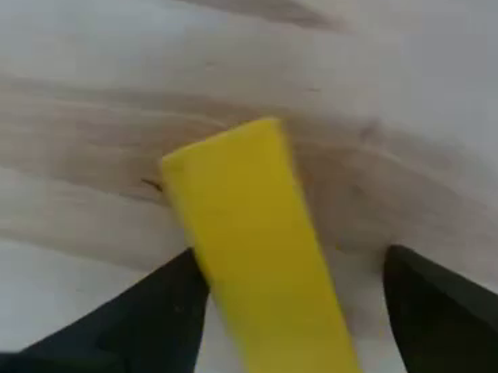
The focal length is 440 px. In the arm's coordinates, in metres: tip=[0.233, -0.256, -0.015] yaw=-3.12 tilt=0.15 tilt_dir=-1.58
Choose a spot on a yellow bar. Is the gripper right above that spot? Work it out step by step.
Yellow bar: at (263, 284)
Going straight down, the gripper lands at: (296, 268)
Offset right in the image: about -0.009 m
Offset up in the image: about 0.003 m
Image right, in the arm's axes = (cos(yaw), sin(yaw)) = (cos(-3.12), sin(-3.12)) = (-1.000, -0.022)
Image up, in the arm's axes = (-sin(yaw), cos(yaw)) = (0.022, -1.000)
Move = offset right * image right + offset up * image up = -0.009 * (-1.000, -0.022) + 0.003 * (0.022, -1.000) = (0.009, -0.003) m
Goal = tip + move = (0.233, -0.256) + (0.009, -0.003) = (0.242, -0.259) m
Distance to move = sqrt(0.009^2 + (-0.003)^2) = 0.009 m
Lined up (within 0.02 m)? 0.009 < 0.02, so yes
